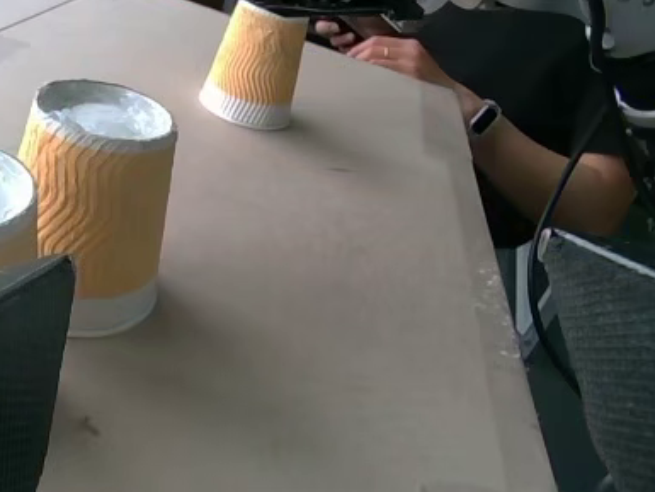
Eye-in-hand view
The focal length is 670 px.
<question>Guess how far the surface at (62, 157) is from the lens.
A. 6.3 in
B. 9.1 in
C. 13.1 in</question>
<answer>B</answer>
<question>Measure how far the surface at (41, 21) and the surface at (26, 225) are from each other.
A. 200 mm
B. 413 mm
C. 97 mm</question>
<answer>B</answer>
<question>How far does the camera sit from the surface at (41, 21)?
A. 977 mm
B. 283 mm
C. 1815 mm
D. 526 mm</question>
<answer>D</answer>
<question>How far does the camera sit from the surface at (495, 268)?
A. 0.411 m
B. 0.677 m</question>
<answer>A</answer>
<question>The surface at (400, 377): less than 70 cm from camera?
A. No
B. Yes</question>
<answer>B</answer>
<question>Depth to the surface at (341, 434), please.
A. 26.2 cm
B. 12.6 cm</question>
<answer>A</answer>
